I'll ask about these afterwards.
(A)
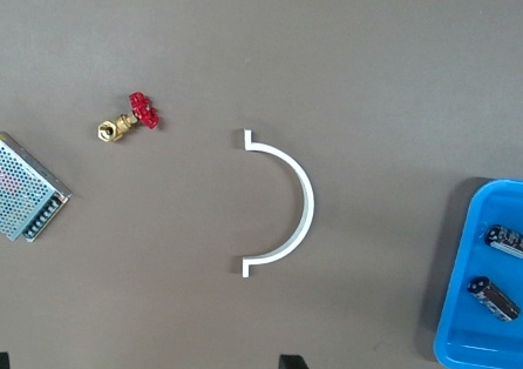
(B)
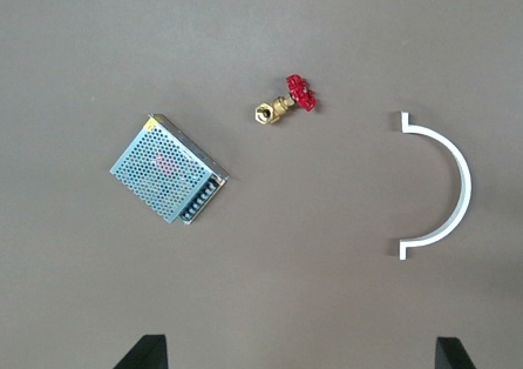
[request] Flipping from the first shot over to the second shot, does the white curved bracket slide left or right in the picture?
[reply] right
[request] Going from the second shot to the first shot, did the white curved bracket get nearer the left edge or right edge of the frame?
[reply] left edge
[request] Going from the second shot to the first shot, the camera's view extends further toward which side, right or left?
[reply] right
